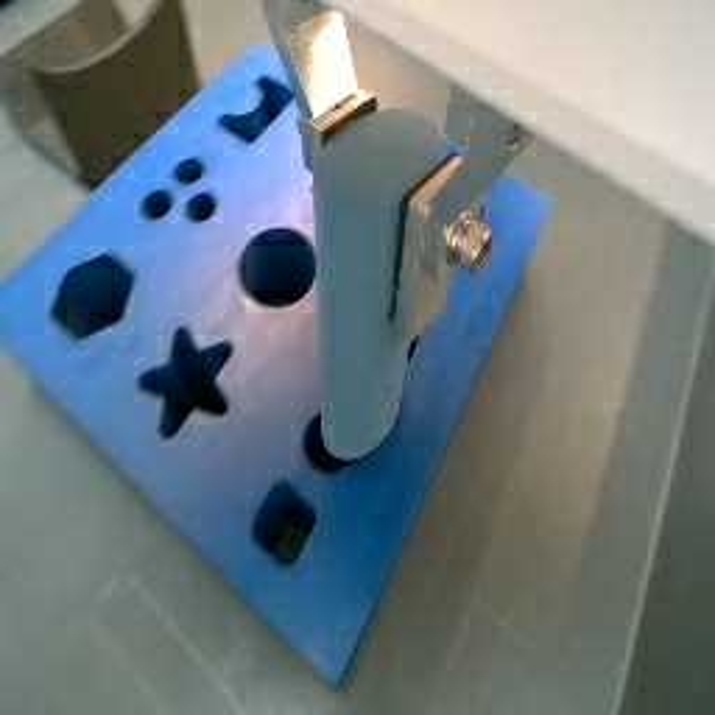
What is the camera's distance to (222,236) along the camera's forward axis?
246mm

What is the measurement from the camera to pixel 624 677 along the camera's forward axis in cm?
20.4

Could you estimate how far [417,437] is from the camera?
0.198m

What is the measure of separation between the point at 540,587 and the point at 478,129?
0.627ft

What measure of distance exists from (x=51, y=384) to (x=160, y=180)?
0.110 metres

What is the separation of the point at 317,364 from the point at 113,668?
14.4 cm

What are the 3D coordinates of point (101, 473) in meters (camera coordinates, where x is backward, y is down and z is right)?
(-0.242, 0.047, -0.138)

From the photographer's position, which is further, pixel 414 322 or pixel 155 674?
pixel 155 674

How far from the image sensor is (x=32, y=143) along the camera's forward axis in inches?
13.73

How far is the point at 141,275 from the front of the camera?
0.234 m

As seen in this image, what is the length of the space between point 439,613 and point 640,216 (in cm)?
27.1

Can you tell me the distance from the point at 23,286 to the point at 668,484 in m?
0.362

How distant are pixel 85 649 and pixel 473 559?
7.61 inches

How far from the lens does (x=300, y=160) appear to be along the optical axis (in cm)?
27.1

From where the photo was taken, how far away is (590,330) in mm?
284

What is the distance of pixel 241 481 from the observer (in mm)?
189

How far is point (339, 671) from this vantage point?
0.527ft

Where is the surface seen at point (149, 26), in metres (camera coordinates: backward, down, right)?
(-0.320, -0.185, -0.147)

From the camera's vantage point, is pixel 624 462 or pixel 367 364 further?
pixel 624 462

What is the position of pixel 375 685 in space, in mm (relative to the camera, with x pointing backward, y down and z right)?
(-203, 114, 12)

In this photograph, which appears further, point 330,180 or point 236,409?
point 236,409

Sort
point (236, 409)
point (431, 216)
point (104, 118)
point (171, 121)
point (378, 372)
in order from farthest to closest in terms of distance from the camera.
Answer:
point (104, 118) → point (171, 121) → point (236, 409) → point (378, 372) → point (431, 216)

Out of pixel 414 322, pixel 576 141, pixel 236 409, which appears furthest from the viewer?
pixel 236 409
